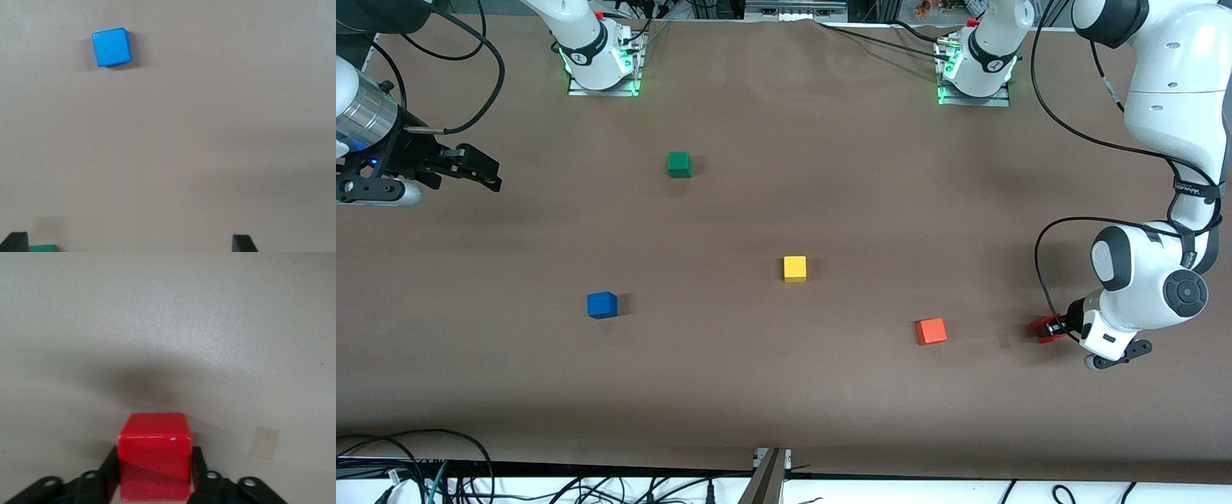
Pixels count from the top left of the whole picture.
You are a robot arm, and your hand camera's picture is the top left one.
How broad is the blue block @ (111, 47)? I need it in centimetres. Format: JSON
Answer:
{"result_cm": 5}
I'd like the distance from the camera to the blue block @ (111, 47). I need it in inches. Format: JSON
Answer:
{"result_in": 20}
